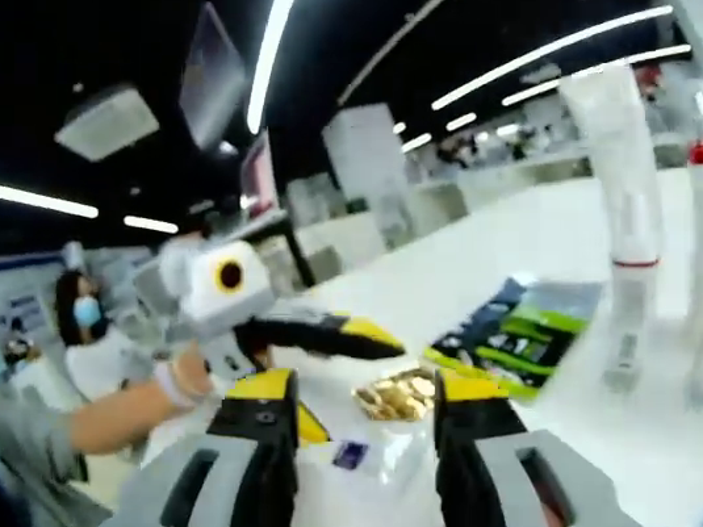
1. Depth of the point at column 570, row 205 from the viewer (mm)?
In camera coordinates, the point at column 570, row 205 has a depth of 464mm.
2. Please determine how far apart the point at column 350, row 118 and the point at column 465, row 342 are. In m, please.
The distance separating the point at column 350, row 118 and the point at column 465, row 342 is roughly 4.372m.
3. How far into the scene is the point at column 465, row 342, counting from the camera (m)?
In this image, the depth of the point at column 465, row 342 is roughly 0.222m.
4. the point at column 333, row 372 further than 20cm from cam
Yes.
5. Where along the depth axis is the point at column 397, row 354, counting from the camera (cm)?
The z-distance from the camera to the point at column 397, row 354 is 18.5cm.
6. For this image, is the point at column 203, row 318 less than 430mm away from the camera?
Yes.
